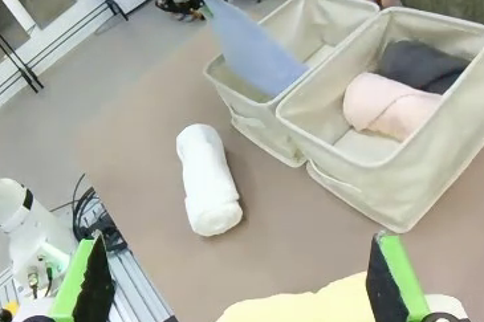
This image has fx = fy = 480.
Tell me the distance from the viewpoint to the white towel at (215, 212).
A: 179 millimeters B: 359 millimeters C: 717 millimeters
C

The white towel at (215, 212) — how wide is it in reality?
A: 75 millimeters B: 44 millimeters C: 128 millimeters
A

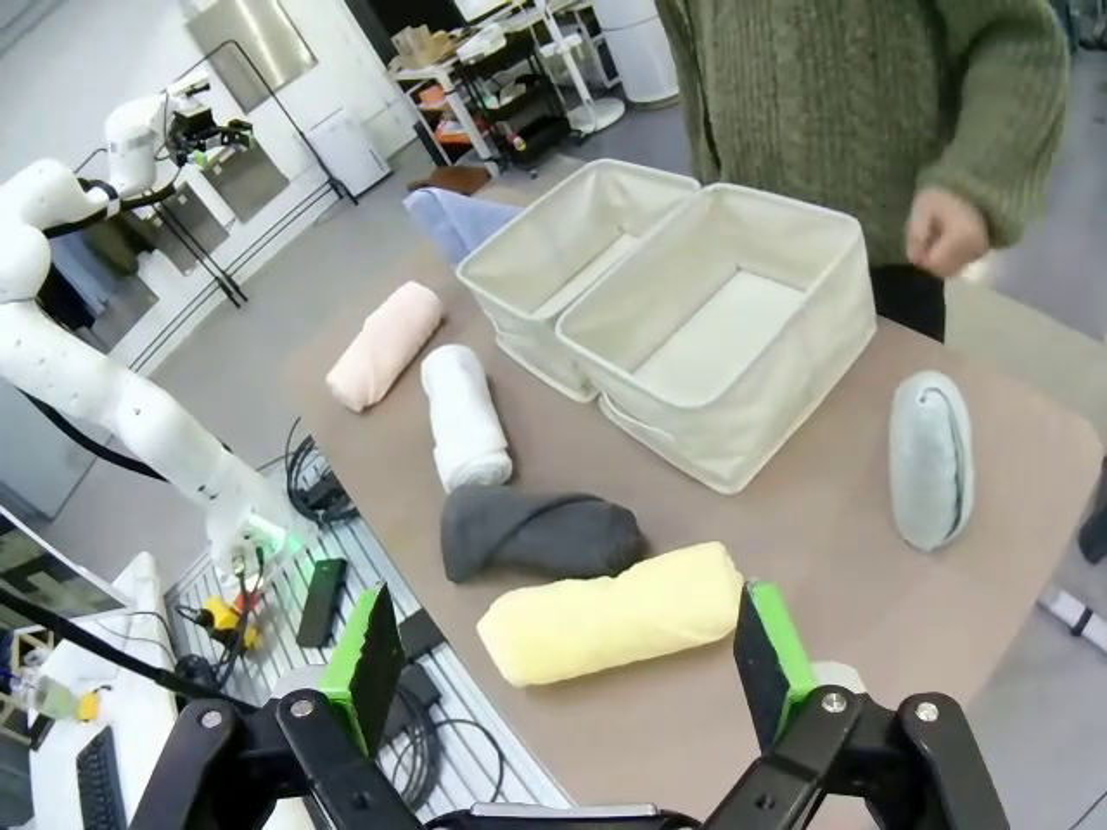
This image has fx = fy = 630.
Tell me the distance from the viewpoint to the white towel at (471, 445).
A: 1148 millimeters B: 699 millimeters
B

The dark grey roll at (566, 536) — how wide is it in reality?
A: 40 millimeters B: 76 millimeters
B

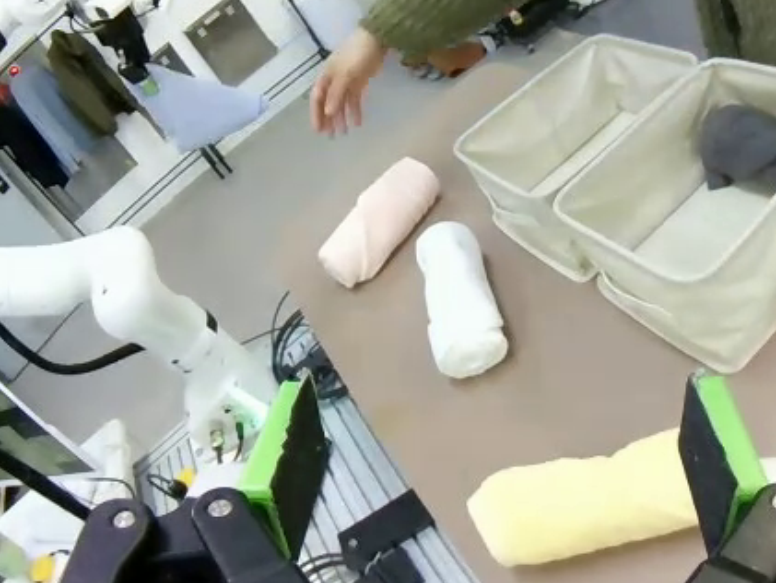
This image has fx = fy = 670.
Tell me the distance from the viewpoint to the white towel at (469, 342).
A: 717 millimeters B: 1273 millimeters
A

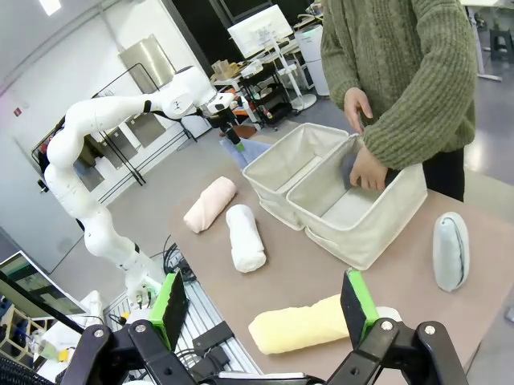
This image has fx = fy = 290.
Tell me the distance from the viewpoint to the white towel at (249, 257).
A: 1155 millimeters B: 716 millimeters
B

